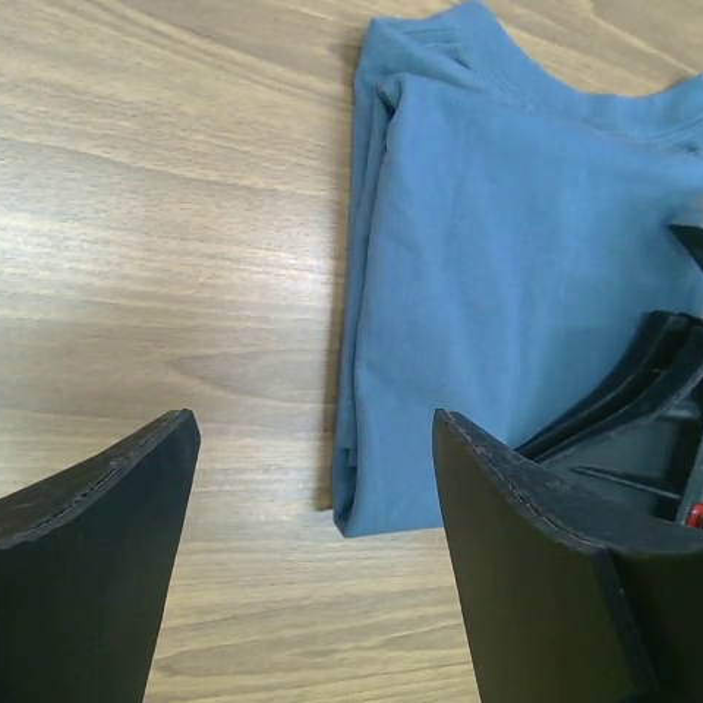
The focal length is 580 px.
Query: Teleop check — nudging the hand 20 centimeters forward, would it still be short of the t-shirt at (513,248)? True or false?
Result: False.
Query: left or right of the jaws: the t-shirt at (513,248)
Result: Right, as far as I can tell.
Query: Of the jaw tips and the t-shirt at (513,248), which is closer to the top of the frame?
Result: The t-shirt at (513,248) is nearer the top of the frame than the jaw tips.
